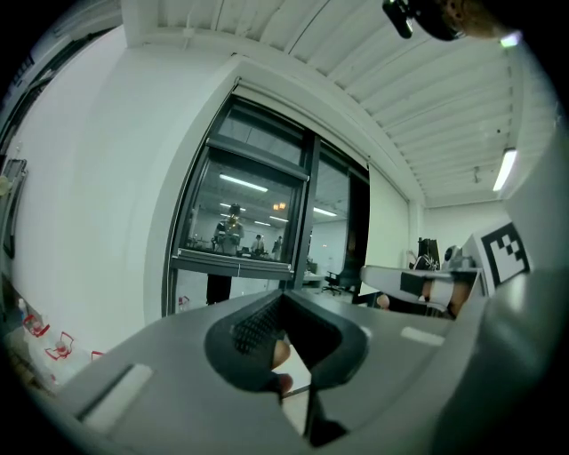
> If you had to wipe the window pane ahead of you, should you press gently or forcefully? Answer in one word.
Gently
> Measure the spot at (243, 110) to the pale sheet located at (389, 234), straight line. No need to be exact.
2.24 metres
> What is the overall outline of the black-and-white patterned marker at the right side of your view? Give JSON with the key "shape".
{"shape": "square"}
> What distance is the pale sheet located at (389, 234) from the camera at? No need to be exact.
1.56 metres
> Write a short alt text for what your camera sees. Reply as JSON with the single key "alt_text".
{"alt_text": "Fisheye view past a dark gripper toward a dark-framed window reflecting a lit room, with white walls and a ribbed white ceiling."}
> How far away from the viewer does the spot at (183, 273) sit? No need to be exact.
0.75 metres
